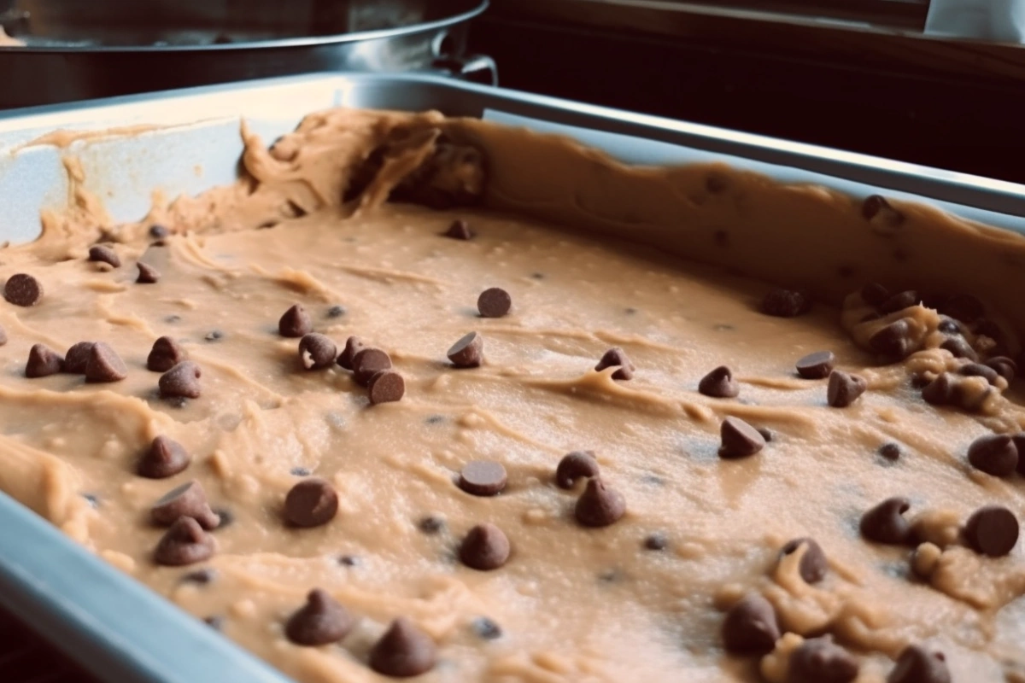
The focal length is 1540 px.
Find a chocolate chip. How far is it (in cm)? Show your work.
Pixel: (319, 621)
Edge pixels: (285, 631), (348, 612)
Span in the image = √((348 − 285)² + (631 − 612)²) = 66 px
Real span ≈ 1.0 cm
Depth = focal length × real span ÷ span in the image = 1540 × 1.0 ÷ 66 = 23.3 cm
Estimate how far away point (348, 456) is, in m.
0.29
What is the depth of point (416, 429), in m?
0.30
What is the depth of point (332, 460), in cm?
29.2
